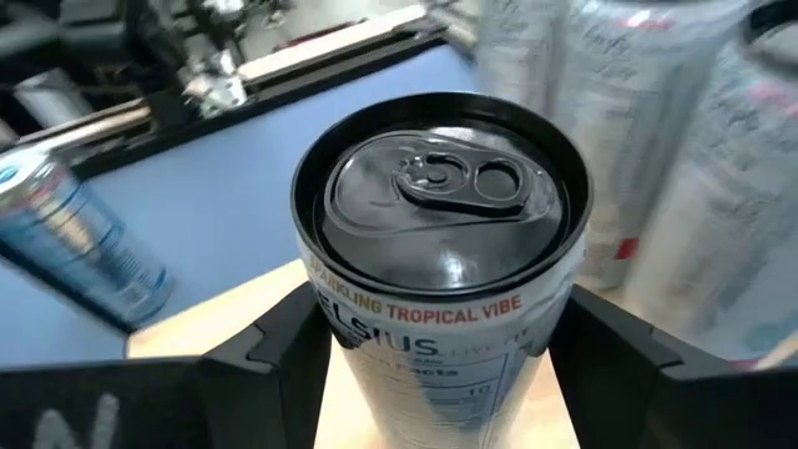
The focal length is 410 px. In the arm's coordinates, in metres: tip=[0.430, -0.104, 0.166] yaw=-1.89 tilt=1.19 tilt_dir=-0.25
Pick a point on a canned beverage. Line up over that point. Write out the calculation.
Canned beverage: pixel (444, 270)
Where the gripper would land: (441, 295)
Error right in the image ≈ 0.003 m
Error up in the image ≈ -0.026 m, after correcting for the viewing angle (in raw pixels, the point is above the landing spot)
Image right, in the arm's axes = (cos(yaw), sin(yaw)) = (cos(-1.89), sin(-1.89)) = (-0.314, -0.949)
Image up, in the arm's axes = (-sin(yaw), cos(yaw)) = (0.949, -0.314)
Move = error right × image right + error up × image up = 0.003 × (-0.314, -0.949) + (-0.026) × (0.949, -0.314) = (-0.026, 0.005) m
Goal = tip + move = (0.430, -0.104) + (-0.026, 0.005) = (0.404, -0.099) m
Length of the move = √((-0.026)² + 0.005²) = 0.026 m
Lined up before the move (within 0.02 m)? 0.026 ≥ 0.02, so no
